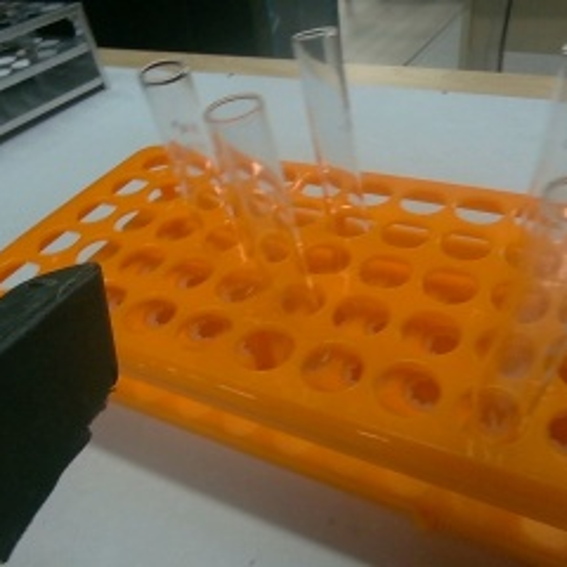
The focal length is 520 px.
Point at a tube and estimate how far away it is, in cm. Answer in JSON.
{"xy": [315, 41], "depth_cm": 16.3}
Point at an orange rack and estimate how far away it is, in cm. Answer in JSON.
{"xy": [329, 383], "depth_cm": 14.4}
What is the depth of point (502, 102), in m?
0.378
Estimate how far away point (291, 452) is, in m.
0.156
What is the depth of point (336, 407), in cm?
13.8
